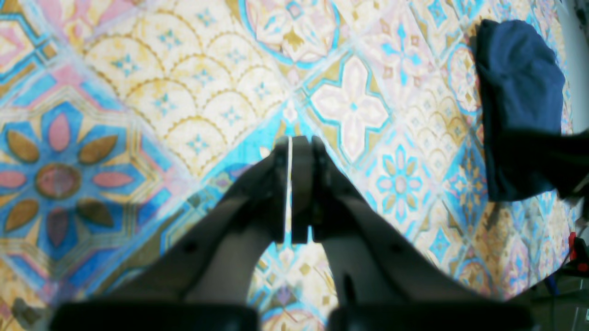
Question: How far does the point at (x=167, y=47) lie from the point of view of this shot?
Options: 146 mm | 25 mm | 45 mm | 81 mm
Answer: 146 mm

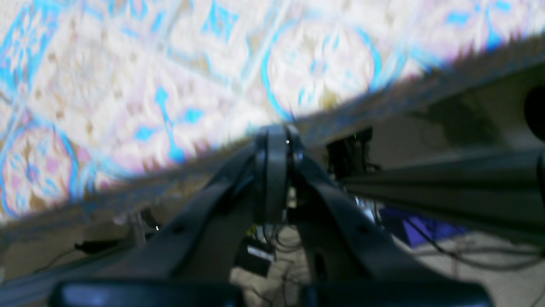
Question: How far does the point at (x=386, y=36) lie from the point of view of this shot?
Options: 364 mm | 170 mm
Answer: 170 mm

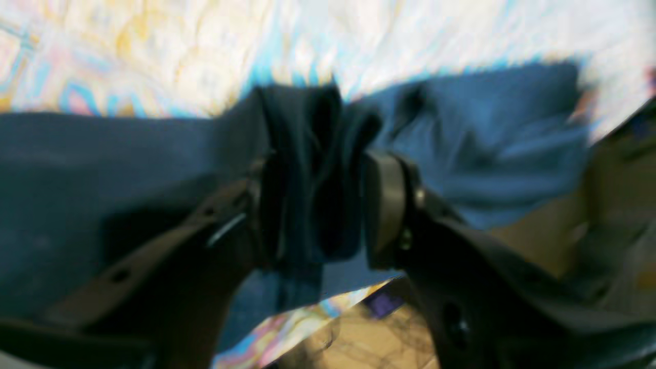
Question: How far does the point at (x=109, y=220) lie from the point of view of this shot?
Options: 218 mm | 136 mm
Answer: 136 mm

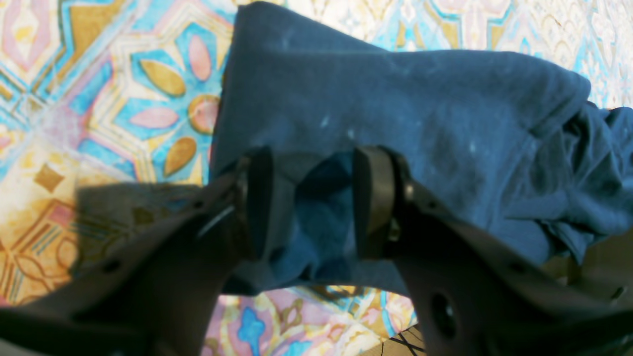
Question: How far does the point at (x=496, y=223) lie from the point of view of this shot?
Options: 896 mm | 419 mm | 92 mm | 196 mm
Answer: 196 mm

